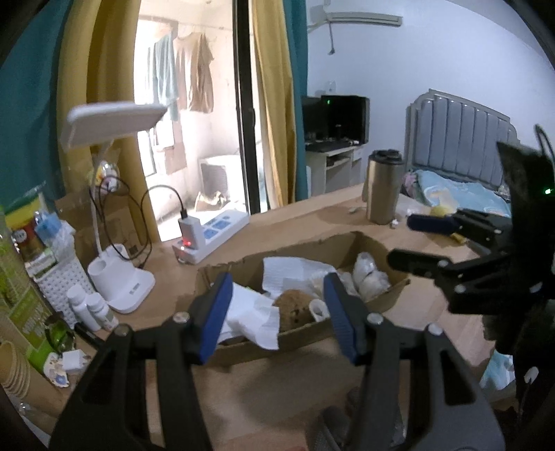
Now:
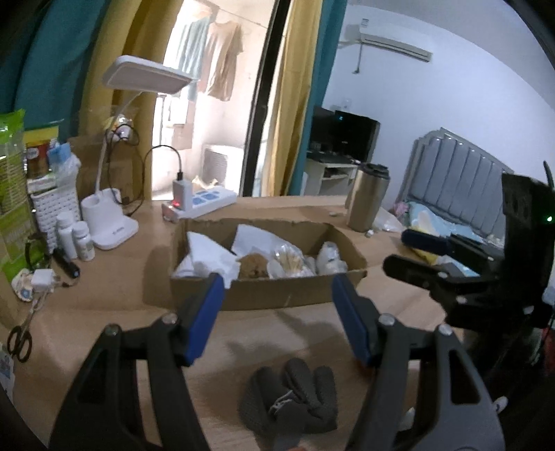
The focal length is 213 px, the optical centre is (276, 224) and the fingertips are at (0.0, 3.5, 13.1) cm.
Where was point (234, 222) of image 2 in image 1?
[258, 257]
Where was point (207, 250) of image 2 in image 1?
[239, 301]
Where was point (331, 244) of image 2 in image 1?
[364, 255]
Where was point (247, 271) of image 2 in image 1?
[288, 313]
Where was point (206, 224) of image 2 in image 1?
[228, 267]
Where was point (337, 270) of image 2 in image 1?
[379, 284]
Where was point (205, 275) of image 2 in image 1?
[243, 331]
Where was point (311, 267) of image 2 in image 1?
[349, 284]
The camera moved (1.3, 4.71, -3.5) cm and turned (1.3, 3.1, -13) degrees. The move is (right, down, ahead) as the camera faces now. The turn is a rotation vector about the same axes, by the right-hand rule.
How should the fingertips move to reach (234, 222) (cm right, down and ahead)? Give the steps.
In image 1: (258, 257)
Lens distortion: small
With the camera's turn undone = (258, 257) rotated by (-1.3, -3.1, 13) degrees = (239, 256)
Shift in y = 256 - 222 = 34 px
Pixels from centre = 256 - 224 = 32 px
Depth = (focal length * move down - pixels from centre * move ahead) / shift = (213 * 4.71 - 32 * (-3.5)) / 34 = (1003.23 - (-112)) / 34 = 1115.23 / 34 = 32.8 cm
Right of the camera = (x - centre x) * depth / focal length = (234 - 276) * 32.8 / 213 = -6.5 cm
Down from the camera = (y - centre y) * depth / focal length = (222 - 224) * 32.8 / 213 = -0.3 cm
From the fingertips = (right, down, depth) - fingertips = (-6.5, -0.3, 32.8) - (0.0, 3.5, 13.1) = (-6.5, -3.8, 19.7) cm
Between the fingers? no
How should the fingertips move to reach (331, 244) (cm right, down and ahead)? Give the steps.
In image 1: (364, 255)
Lens distortion: too large to triangulate
Depth: about 33.4 cm
Right of the camera: about 8.8 cm
Down from the camera: about 3.2 cm
From the fingertips = (right, down, depth) - fingertips = (8.8, 3.2, 33.4) - (0.0, 3.5, 13.1) = (8.8, -0.3, 20.3) cm
Between the fingers? no
